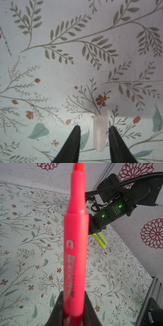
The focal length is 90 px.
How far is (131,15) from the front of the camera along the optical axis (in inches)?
3.20

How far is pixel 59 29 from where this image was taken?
10.1 centimetres

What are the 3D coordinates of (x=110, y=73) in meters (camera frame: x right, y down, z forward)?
(0.032, -0.009, 0.097)

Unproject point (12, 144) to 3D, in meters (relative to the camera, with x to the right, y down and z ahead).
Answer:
(-0.099, 0.085, 0.151)

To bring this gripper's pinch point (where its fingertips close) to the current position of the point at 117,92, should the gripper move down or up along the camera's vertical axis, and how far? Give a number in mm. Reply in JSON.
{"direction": "up", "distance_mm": 37}

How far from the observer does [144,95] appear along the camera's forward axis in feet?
0.306

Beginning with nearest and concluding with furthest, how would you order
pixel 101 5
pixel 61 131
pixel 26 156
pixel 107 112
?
pixel 101 5, pixel 107 112, pixel 61 131, pixel 26 156

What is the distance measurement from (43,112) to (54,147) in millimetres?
51

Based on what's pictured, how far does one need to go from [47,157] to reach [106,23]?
0.182m

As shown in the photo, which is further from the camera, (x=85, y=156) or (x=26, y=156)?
(x=26, y=156)

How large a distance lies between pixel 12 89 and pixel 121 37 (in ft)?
0.471

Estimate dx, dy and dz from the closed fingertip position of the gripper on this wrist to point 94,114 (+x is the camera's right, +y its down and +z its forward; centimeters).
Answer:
(0.4, -1.0, 1.7)

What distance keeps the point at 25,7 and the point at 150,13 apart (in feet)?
0.419

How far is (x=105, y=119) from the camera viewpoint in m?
0.110

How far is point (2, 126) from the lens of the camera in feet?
0.483

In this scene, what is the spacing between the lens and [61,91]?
0.115 m

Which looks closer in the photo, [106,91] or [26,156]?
[106,91]

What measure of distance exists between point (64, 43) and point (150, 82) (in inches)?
4.01

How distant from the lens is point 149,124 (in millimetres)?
98

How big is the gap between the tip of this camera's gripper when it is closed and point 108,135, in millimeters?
33

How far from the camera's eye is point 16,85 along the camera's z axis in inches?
5.02

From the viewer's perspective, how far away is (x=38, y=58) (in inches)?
4.45

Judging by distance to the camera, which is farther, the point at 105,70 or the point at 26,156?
the point at 26,156

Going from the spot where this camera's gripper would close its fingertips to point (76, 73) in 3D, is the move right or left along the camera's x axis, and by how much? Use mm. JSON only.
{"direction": "left", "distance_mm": 18}

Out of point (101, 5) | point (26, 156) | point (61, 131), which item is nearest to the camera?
point (101, 5)

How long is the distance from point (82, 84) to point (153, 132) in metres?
0.101

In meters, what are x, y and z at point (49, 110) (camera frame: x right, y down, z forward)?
(-0.039, 0.034, 0.125)
